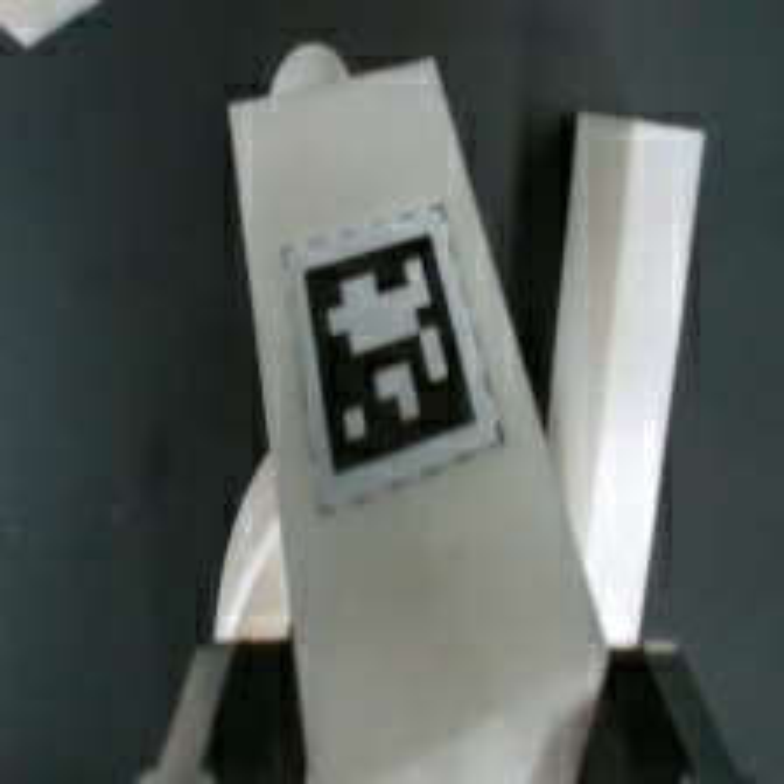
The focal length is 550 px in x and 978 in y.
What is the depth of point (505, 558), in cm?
7.5
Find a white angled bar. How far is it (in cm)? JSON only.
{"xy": [635, 183], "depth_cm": 14.5}
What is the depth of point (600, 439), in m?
0.155
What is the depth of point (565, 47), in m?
0.165
